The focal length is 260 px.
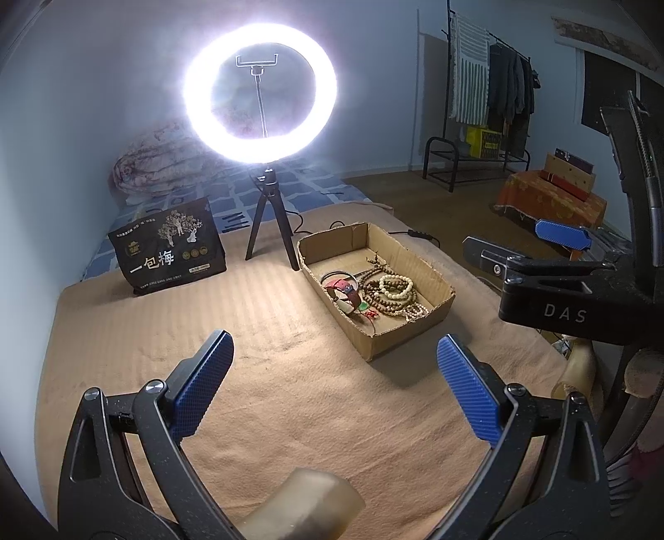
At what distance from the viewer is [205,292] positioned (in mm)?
460

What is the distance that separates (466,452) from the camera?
8.55 inches

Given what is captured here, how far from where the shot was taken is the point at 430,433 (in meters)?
0.247

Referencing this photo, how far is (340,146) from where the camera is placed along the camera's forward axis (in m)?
1.817

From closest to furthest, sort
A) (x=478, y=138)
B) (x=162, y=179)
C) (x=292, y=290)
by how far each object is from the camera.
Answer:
(x=292, y=290) < (x=162, y=179) < (x=478, y=138)

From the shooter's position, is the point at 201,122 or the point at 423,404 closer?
the point at 423,404

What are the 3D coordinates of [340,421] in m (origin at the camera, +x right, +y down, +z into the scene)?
(0.009, 0.196, 0.271)

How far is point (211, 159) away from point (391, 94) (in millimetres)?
1516

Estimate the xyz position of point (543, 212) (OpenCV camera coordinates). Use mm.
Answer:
(1304, -311, 1170)

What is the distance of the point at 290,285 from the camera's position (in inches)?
18.81

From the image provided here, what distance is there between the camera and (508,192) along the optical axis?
1.352 m

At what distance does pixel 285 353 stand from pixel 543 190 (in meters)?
1.679

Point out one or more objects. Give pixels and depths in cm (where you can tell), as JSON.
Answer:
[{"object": "cream bead bracelet", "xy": [396, 286]}, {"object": "small green pendant", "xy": [364, 306], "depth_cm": 42.2}, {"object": "small tripod", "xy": [284, 224], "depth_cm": 49.9}, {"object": "thin metal bangle", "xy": [338, 273]}, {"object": "open cardboard box", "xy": [436, 286], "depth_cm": 40.4}, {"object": "lit ring light", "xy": [259, 93]}]

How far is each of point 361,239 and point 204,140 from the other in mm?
375

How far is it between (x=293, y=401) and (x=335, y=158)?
6.040 feet

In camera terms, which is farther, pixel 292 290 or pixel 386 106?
pixel 386 106

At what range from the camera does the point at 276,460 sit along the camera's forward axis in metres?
0.227

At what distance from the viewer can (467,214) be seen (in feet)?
4.849
